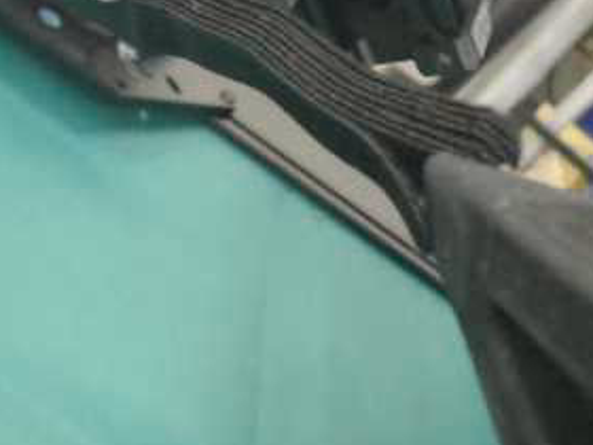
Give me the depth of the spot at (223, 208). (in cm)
64.8 cm.
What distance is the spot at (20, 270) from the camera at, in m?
0.516 m.
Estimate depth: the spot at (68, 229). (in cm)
55.3 cm.
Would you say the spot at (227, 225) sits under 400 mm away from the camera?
No.
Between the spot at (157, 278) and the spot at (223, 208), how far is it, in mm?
84 mm.
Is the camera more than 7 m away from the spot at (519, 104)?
No.
